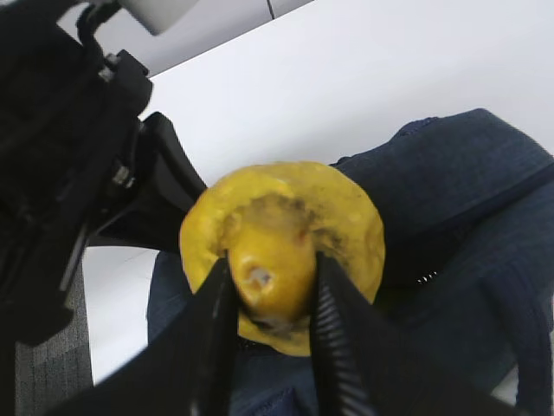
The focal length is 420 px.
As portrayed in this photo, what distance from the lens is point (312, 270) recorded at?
4.18 inches

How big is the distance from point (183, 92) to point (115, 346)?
1.095ft

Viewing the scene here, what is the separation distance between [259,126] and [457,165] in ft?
1.046

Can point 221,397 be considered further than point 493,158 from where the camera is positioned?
No

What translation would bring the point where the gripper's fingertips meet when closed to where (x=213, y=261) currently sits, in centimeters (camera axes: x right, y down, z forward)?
(-1.8, -0.5, 0.3)

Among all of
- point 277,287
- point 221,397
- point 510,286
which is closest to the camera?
point 221,397

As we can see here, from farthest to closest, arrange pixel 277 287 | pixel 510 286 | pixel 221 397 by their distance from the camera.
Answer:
1. pixel 510 286
2. pixel 277 287
3. pixel 221 397

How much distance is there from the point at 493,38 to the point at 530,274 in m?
0.388

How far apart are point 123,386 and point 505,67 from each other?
19.60 inches

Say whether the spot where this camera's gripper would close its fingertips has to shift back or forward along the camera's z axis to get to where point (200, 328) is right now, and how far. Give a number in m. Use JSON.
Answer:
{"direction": "back", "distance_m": 0.041}

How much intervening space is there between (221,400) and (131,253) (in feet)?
1.335

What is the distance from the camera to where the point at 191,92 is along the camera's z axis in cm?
57.6

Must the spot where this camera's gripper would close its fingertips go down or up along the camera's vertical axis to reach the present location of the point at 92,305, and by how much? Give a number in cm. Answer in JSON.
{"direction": "down", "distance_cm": 8.9}

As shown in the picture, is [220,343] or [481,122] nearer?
[220,343]

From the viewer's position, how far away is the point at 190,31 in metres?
0.618

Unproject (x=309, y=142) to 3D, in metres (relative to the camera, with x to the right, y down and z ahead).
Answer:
(0.034, -0.055, 0.470)

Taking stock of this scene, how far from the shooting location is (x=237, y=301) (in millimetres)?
103

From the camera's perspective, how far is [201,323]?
0.082 m

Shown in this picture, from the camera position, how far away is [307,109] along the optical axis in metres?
0.497

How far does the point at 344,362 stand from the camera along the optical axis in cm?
7.4

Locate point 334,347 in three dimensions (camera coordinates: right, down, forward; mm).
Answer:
(11, 30, 83)

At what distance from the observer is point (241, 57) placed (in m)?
0.584

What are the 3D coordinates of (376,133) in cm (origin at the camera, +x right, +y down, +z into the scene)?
(10.4, -6.2, 45.1)

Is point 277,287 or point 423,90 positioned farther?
point 423,90

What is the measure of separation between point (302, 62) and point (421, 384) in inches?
20.45

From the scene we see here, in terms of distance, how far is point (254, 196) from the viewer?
0.411 feet

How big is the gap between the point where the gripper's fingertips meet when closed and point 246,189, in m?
0.028
